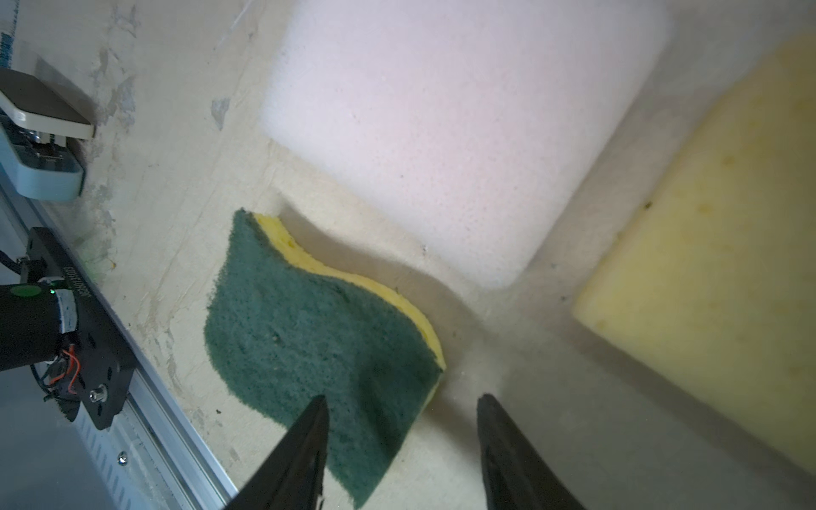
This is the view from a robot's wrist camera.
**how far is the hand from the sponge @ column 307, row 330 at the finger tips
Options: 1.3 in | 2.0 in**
2.0 in

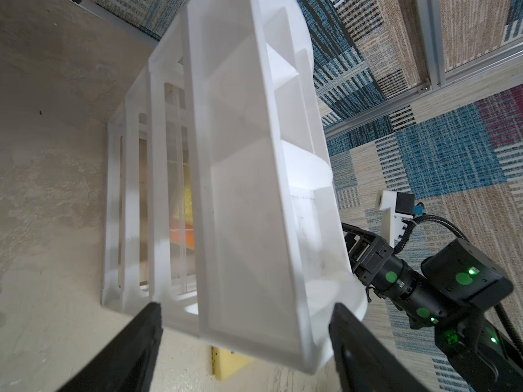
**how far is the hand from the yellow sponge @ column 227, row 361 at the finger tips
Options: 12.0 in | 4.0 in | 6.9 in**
12.0 in

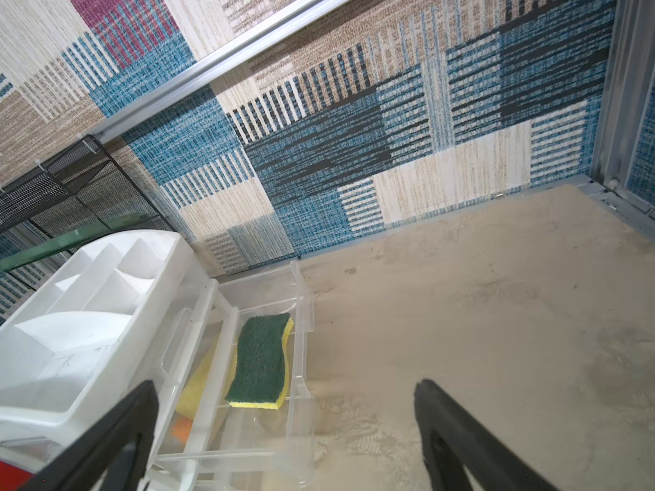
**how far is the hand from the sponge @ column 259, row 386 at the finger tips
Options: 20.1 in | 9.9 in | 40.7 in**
9.9 in

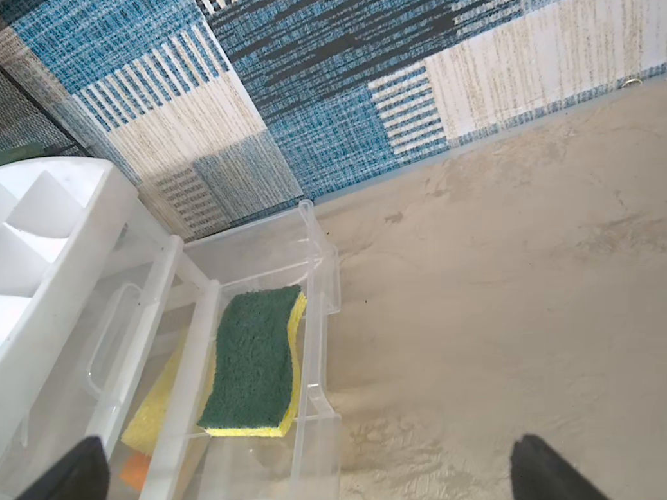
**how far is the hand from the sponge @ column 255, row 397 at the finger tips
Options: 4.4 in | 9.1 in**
9.1 in

